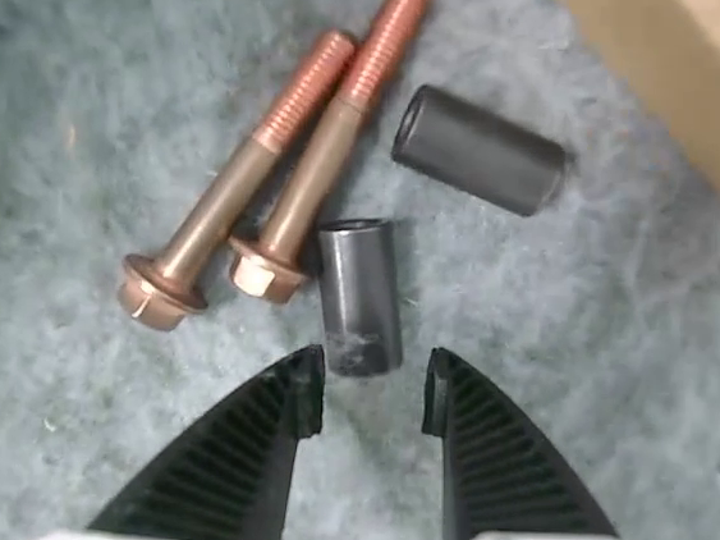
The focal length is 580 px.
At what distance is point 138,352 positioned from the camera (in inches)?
5.66

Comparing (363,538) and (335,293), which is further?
(363,538)

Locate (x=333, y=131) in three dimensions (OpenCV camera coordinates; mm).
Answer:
(-6, -31, 130)

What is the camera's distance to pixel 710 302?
0.490ft

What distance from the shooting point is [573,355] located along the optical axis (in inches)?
5.92

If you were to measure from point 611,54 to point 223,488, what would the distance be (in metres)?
0.123

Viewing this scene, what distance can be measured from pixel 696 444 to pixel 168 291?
0.475 ft

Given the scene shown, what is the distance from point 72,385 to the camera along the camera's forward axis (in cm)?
14.4

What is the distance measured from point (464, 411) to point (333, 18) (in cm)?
9.1

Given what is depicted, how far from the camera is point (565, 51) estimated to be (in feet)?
0.452

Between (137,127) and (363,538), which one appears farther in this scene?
(363,538)

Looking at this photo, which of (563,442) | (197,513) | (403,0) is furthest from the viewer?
(563,442)

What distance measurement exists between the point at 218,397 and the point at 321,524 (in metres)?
0.044

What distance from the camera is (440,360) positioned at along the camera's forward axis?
0.400 feet

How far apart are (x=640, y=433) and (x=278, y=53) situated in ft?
0.444

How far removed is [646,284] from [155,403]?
5.08 inches

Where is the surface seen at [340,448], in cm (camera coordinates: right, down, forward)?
(-0.5, 4.7, 15.0)

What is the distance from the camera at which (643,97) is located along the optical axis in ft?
0.450

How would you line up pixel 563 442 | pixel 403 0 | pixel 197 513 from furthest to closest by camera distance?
pixel 563 442, pixel 403 0, pixel 197 513

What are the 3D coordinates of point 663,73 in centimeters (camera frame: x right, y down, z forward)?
(6.4, -4.2, 12.0)

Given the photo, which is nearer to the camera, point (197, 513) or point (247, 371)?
point (197, 513)

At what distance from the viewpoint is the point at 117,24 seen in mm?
130

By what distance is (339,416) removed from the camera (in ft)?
0.489
